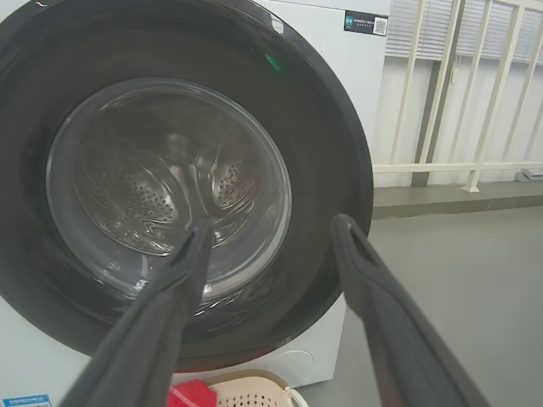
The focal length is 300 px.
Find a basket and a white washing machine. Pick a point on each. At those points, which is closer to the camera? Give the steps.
Basket: pixel (251, 387), depth ≈ 51.5 cm
White washing machine: pixel (104, 103), depth ≈ 35.7 cm
Depths: 35.7 < 51.5
Closer to the camera: white washing machine
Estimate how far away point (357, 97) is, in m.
0.40
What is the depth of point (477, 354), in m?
0.79
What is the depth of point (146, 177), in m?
0.43
